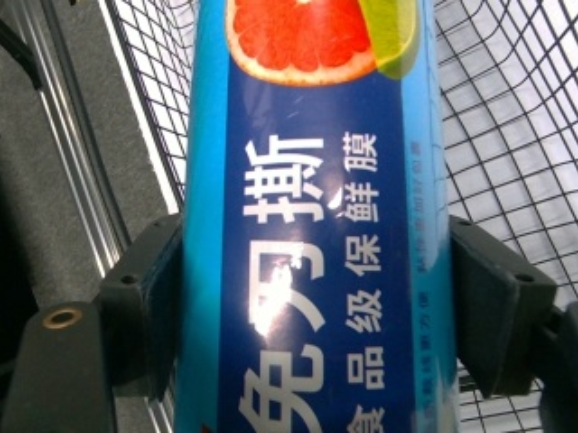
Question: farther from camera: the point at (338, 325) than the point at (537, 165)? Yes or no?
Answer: No.

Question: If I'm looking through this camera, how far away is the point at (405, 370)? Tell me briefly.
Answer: Estimated at 6.6 centimetres.

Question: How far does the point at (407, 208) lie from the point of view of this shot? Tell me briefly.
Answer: It's about 7.1 centimetres away.

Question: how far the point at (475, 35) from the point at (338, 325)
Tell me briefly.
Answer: Around 18.9 centimetres.

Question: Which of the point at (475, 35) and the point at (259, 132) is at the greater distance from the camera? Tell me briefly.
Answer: It would be the point at (475, 35).

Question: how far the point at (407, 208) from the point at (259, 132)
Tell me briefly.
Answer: I get 3.0 centimetres.

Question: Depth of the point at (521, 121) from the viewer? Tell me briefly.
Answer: Its depth is about 19.2 centimetres.

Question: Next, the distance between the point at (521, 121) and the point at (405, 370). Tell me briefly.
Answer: Around 17.0 centimetres, point to point.

